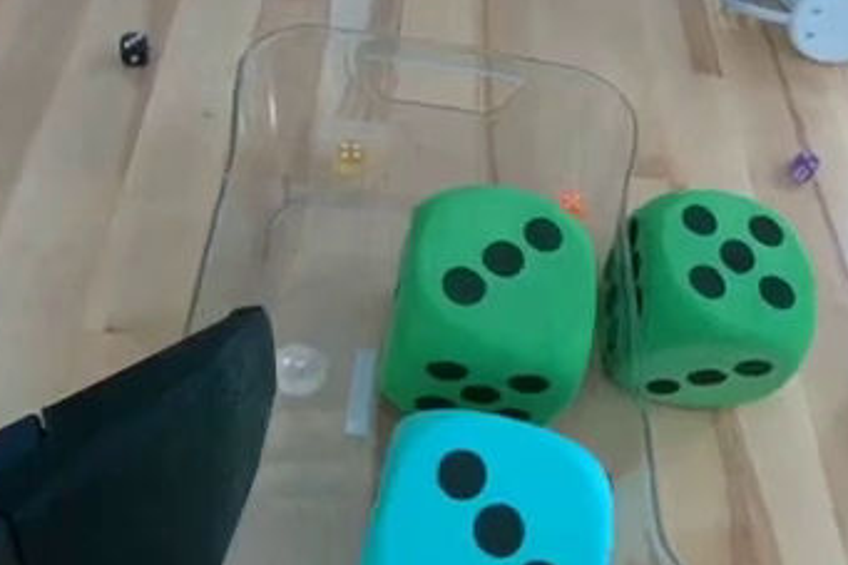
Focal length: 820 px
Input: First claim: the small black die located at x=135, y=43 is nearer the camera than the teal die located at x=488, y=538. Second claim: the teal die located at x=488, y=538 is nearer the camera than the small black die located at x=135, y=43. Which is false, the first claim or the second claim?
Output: the first claim
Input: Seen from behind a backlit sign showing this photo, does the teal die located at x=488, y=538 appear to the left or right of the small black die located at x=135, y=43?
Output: left
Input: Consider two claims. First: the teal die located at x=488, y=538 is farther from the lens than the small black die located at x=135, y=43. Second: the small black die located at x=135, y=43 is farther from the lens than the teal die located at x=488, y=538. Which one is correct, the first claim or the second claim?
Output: the second claim
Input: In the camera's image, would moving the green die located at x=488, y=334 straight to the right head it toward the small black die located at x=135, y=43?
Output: no
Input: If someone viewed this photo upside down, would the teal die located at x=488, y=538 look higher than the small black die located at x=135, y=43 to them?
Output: yes
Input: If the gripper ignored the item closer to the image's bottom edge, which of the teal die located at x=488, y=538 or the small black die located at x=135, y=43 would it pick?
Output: the small black die
